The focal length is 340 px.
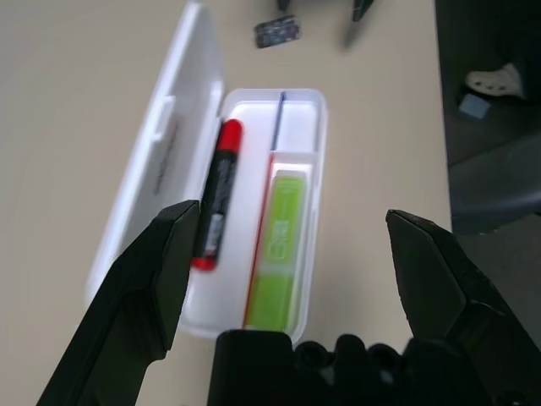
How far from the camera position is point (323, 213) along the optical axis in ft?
0.789

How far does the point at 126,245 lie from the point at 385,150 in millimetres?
191

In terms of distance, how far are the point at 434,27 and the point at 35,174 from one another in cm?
38.4

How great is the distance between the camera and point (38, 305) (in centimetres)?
24.7

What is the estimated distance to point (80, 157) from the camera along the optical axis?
0.303m

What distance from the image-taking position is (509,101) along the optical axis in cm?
110.8

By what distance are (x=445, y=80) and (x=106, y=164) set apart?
125.5 centimetres

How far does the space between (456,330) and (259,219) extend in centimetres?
17.5

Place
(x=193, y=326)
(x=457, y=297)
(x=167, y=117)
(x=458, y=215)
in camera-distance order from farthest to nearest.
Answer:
(x=458, y=215) → (x=193, y=326) → (x=167, y=117) → (x=457, y=297)

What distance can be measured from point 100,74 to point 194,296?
0.870 ft

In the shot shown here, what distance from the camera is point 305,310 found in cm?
21.2

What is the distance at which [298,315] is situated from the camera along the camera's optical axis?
0.212 meters

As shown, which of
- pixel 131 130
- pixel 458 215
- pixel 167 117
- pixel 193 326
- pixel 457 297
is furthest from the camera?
pixel 458 215

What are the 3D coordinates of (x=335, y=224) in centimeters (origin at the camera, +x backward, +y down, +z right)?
(-23.5, 1.4, 4.5)

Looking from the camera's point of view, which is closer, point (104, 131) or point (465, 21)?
point (104, 131)

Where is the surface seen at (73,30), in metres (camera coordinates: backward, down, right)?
(-0.389, -0.204, -0.232)

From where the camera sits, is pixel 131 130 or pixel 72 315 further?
pixel 131 130

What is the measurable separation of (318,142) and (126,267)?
20.4cm

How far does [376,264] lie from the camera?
8.60 inches

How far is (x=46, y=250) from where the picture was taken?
0.266 m

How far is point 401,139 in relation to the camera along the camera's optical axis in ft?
0.831

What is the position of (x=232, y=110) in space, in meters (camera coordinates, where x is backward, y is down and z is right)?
(-0.289, -0.081, -0.033)

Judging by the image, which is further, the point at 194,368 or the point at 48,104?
the point at 48,104
